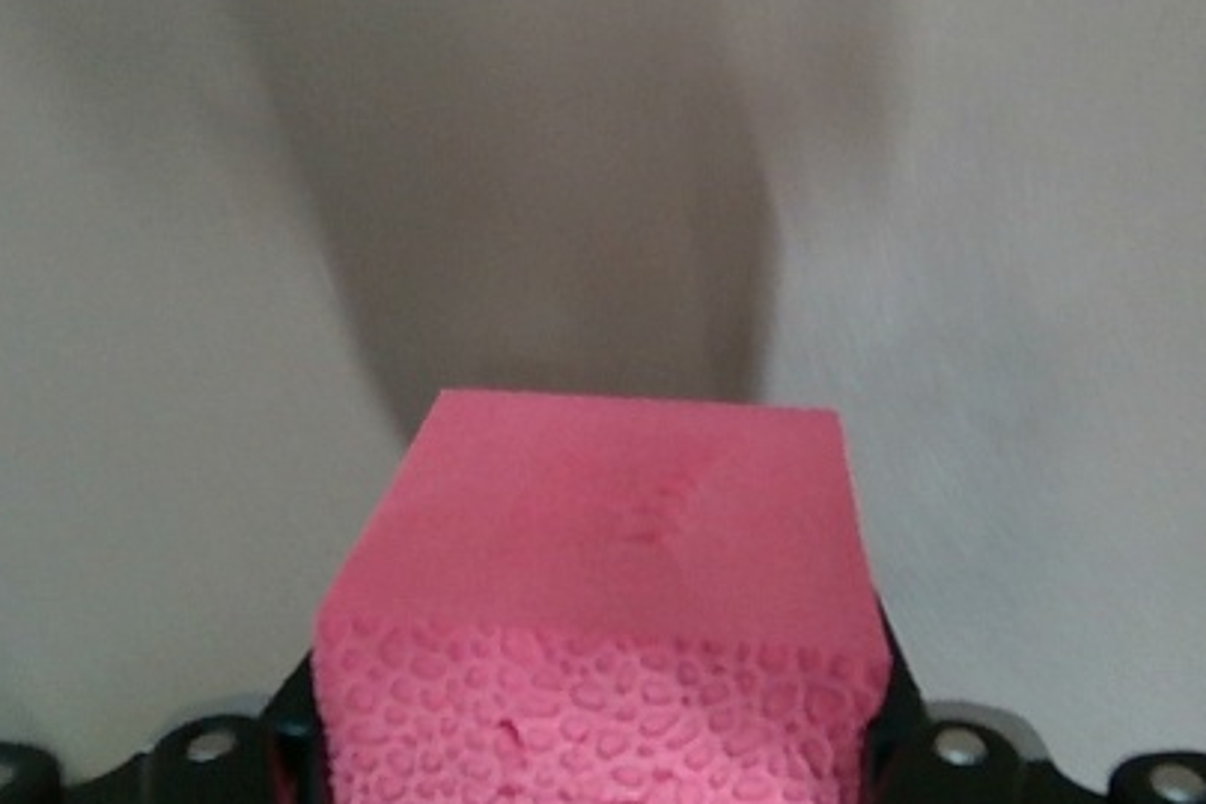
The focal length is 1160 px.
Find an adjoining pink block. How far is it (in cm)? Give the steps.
Position in the image: (603, 668)
Endpoints: (317, 668), (885, 668)
Size in the image = 885 - 317 = 568 px
Real size ≈ 5.8 cm
Distance = focal length × real size / size in the image = 1160 × 5.8 / 568 = 11.8 cm
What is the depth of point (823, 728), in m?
0.117
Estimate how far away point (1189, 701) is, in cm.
23.5
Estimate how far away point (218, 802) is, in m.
0.104
